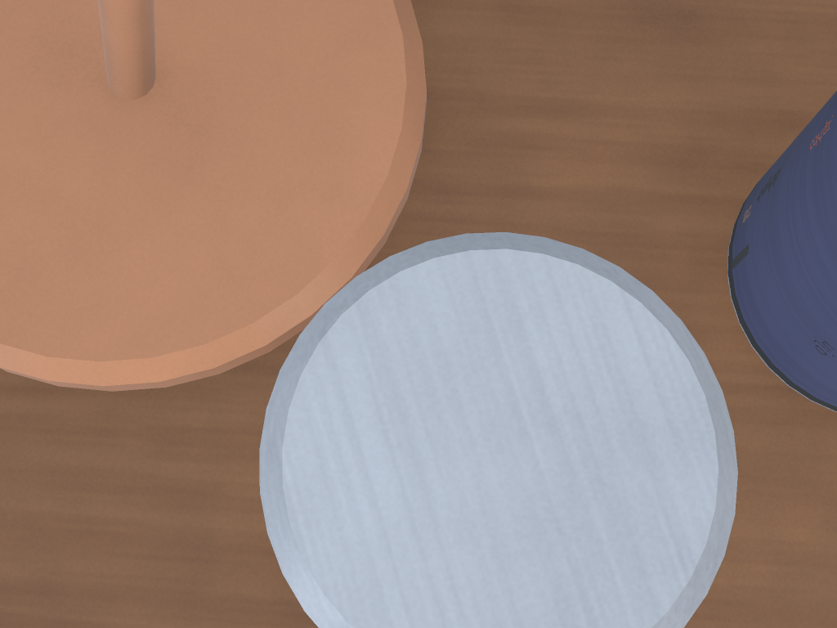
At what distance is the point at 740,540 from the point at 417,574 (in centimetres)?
13.5

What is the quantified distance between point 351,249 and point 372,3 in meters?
0.065

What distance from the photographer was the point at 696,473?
0.171 m

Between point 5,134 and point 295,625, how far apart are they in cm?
14.0

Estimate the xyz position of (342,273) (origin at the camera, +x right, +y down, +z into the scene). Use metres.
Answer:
(-0.019, -0.010, 0.277)

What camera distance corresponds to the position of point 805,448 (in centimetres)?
28.2

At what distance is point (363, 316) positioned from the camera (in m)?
0.177

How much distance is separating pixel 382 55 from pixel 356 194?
0.122ft

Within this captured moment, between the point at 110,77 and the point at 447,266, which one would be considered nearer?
the point at 447,266

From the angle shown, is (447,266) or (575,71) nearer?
(447,266)

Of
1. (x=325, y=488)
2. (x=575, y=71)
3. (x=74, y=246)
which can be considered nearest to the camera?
(x=325, y=488)

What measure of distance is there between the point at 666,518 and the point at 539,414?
24 millimetres

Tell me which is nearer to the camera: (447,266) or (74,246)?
(447,266)

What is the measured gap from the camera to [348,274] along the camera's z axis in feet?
0.911

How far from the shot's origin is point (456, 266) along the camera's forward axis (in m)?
0.178

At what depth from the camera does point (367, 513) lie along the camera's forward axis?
170 millimetres

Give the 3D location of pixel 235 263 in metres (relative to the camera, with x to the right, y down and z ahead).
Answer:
(-0.044, -0.012, 0.274)

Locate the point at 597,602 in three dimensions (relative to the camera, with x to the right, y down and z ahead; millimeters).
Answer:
(26, 42, 167)

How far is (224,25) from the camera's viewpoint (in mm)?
288

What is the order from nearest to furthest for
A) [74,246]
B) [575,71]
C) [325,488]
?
[325,488] < [74,246] < [575,71]

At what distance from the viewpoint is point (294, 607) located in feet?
0.897

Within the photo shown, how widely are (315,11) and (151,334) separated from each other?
0.302 feet

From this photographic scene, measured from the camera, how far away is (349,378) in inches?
6.86
